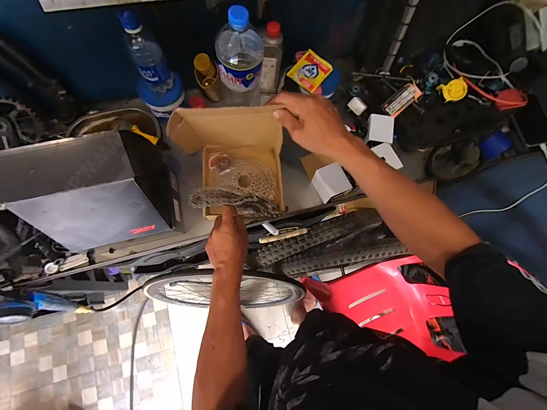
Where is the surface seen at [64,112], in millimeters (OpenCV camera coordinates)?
(-533, -235, 628)

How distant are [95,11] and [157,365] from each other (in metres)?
1.451

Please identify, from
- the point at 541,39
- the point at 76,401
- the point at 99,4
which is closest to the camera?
the point at 99,4

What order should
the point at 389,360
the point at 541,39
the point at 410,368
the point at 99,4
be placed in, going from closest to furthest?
1. the point at 410,368
2. the point at 389,360
3. the point at 99,4
4. the point at 541,39

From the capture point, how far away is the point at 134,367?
1248 mm

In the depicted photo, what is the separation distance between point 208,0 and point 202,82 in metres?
0.177

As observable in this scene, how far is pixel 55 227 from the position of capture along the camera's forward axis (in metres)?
0.435

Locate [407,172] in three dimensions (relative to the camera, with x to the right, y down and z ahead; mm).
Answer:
(358, -86, 658)

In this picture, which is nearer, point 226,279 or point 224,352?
point 224,352

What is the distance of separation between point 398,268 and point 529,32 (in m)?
0.804

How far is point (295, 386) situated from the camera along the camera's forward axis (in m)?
0.328

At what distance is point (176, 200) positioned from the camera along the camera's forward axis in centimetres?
56.4

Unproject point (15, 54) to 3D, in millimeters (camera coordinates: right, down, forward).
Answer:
(-492, -288, 471)

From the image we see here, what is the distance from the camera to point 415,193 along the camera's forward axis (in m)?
0.357

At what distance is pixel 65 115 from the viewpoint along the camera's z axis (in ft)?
2.081

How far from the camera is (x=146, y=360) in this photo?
4.130 ft

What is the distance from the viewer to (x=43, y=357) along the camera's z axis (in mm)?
1234

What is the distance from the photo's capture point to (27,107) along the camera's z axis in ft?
1.934

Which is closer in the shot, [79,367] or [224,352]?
[224,352]

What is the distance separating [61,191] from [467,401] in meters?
0.562

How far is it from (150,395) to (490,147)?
1718 mm

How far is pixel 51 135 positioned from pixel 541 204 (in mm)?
1433

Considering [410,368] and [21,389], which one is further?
[21,389]
